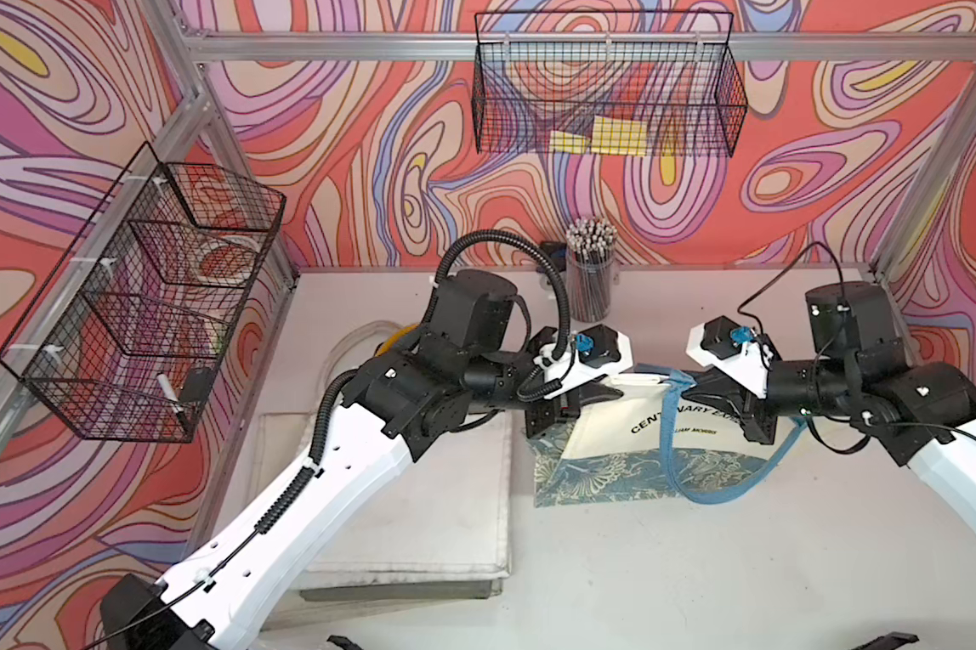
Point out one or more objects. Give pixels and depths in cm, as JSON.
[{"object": "olive green canvas bag", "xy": [366, 590], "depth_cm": 80.7}, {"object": "aluminium frame crossbar", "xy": [262, 43], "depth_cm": 91.0}, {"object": "yellow sticky notes", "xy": [609, 135], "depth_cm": 93.3}, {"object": "black cup of sticks", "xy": [592, 242], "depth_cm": 101.7}]
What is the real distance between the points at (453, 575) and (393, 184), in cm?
68.1
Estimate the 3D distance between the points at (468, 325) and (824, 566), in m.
0.657
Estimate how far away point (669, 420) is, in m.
0.685
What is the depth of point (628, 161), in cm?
109.9
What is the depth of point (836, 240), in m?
1.234
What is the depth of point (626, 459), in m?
0.791
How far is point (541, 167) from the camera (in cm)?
110.9
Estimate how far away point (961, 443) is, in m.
0.477
